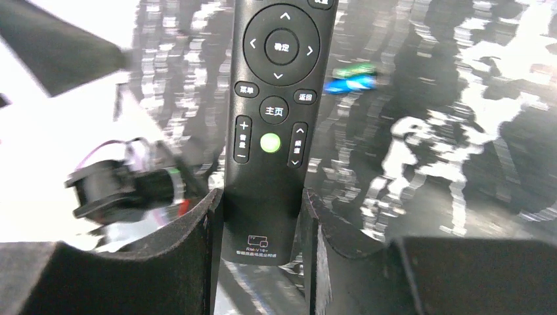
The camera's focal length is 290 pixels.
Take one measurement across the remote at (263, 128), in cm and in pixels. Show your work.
True size ≈ 3.8 cm
Edge pixels: (228, 126), (312, 133)
Size in the image = sqrt((312 - 228)^2 + (133 - 126)^2) = 84 px
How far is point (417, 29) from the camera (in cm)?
20.7
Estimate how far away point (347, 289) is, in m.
0.056
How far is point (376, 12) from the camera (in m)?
0.226
